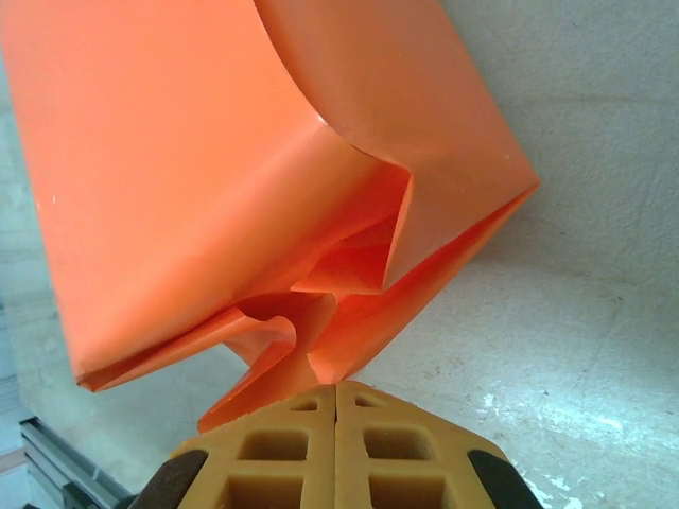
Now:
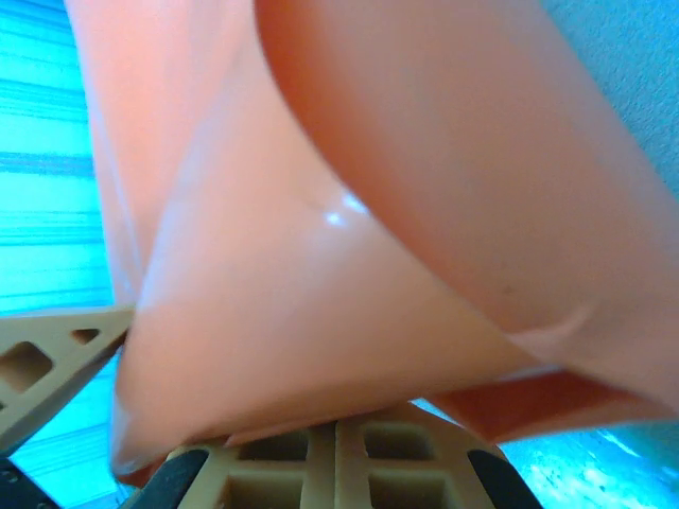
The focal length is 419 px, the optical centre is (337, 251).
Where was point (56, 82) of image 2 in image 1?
out of view
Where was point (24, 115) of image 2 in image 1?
out of view
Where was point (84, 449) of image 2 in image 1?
out of view
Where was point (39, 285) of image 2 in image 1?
out of view
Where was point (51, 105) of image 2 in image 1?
out of view
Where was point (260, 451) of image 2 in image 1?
on the gripper
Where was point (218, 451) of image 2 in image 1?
on the gripper
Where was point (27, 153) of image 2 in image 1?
out of view
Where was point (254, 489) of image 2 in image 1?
on the gripper
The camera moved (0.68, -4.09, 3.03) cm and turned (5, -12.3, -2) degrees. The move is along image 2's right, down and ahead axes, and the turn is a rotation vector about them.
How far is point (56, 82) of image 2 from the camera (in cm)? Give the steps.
Same point in image 1: out of view, so can't triangulate
Depth by eye ~ 63.3 cm
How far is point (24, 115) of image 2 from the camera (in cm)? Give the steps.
Same point in image 1: out of view, so can't triangulate
Depth by eye ~ 60.9 cm
